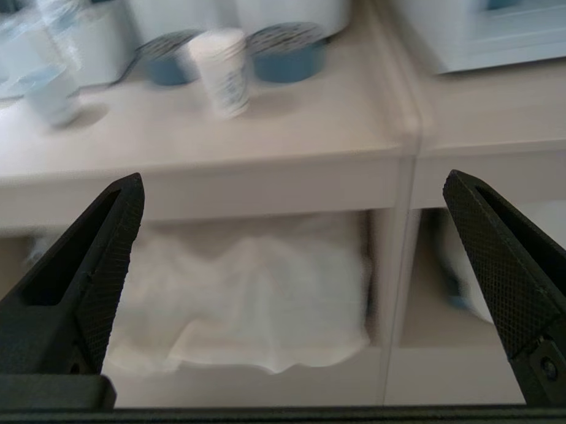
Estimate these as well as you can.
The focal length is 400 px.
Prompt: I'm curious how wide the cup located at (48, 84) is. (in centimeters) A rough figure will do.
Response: 7 cm

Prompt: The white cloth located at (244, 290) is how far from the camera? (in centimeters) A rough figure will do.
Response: 80 cm

